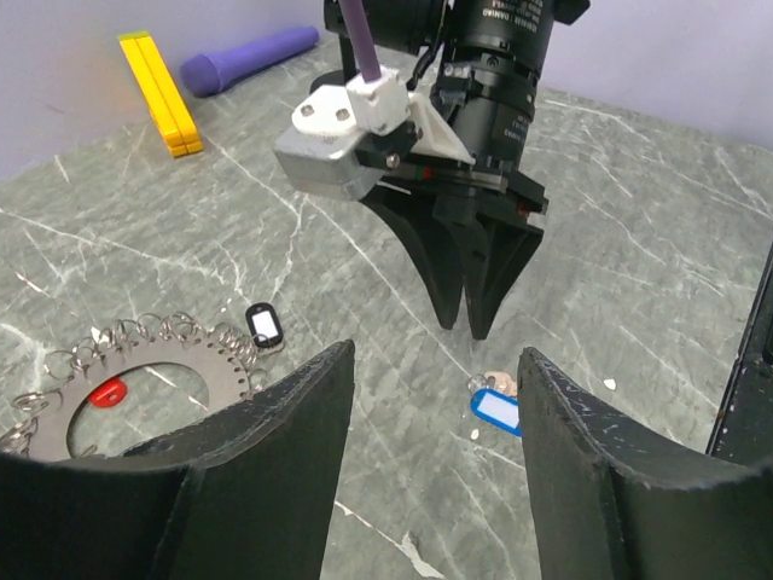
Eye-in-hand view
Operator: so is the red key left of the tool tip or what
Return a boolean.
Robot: True
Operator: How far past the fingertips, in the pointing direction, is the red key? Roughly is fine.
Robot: About 88 mm.
